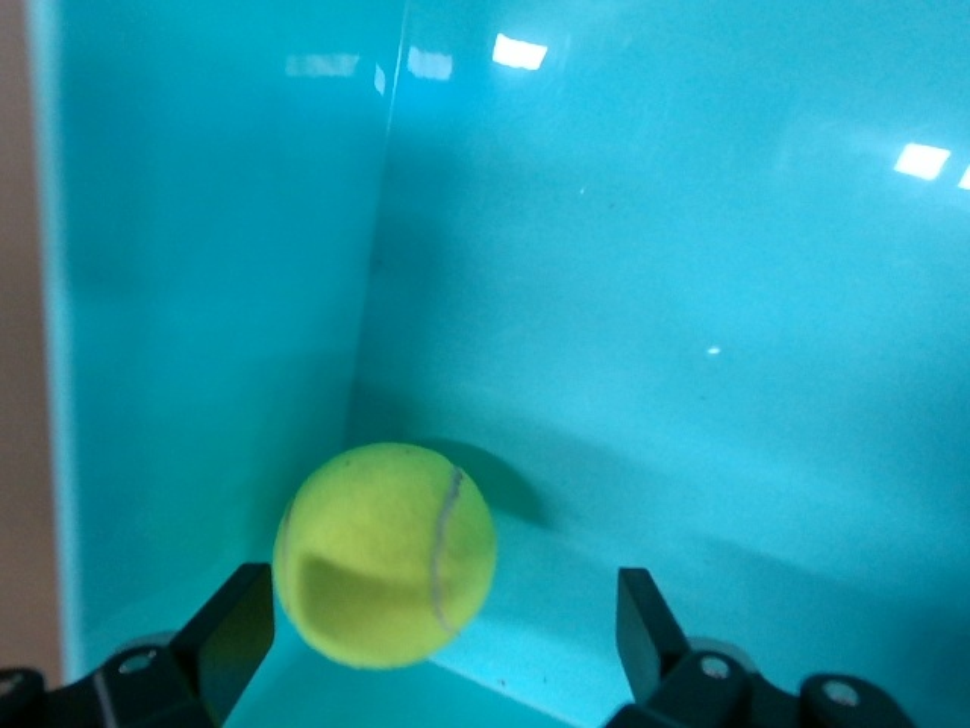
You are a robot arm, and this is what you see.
TCP vertical move in camera frame for the tennis ball at pixel (385, 539): Up.
the blue bin at pixel (631, 257) along-axis offset from the fingertips: 6 mm.
end effector lateral offset to the blue bin at pixel (631, 257): Right by 50 mm.
sideways move to the tennis ball at pixel (385, 539): Left by 17 mm.
